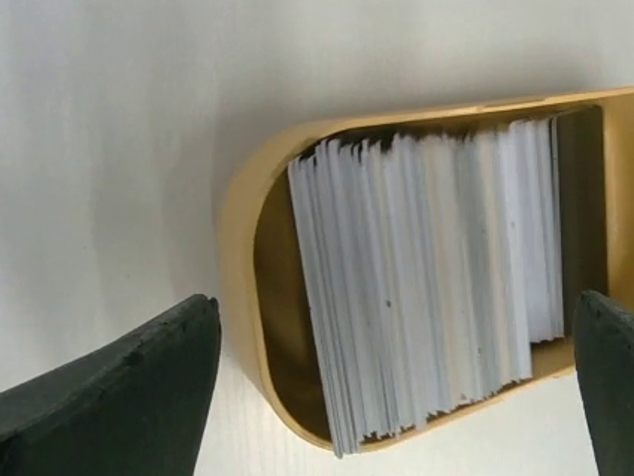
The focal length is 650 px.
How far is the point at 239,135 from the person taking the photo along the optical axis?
0.213 metres

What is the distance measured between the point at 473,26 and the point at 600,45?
0.070 meters

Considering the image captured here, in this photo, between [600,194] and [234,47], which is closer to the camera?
[234,47]

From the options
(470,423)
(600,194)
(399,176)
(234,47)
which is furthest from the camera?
(470,423)

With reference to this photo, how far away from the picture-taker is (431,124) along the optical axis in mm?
214

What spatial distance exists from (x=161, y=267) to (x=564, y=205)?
141 millimetres

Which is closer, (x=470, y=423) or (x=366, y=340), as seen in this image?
(x=366, y=340)

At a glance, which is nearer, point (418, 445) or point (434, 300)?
point (434, 300)

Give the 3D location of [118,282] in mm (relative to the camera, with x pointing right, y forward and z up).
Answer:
(-59, 205, -13)

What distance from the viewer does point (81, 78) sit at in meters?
0.193

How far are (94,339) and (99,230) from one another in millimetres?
33

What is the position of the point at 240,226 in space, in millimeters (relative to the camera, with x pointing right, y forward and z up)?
(-21, 186, 3)

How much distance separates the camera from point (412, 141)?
0.604ft

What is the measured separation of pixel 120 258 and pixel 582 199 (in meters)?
0.164

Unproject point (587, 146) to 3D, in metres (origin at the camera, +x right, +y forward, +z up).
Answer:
(0.103, 0.235, 0.035)

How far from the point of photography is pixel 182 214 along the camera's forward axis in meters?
0.209

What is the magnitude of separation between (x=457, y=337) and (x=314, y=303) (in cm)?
5.0

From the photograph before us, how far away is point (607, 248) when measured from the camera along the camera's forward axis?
0.265 meters

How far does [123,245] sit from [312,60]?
8.5cm

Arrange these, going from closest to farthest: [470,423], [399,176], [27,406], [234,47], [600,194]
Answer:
[27,406] < [399,176] < [234,47] < [600,194] < [470,423]

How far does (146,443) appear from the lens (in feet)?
0.359

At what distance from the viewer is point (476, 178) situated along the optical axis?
194 millimetres

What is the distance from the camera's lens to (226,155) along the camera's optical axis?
0.696ft
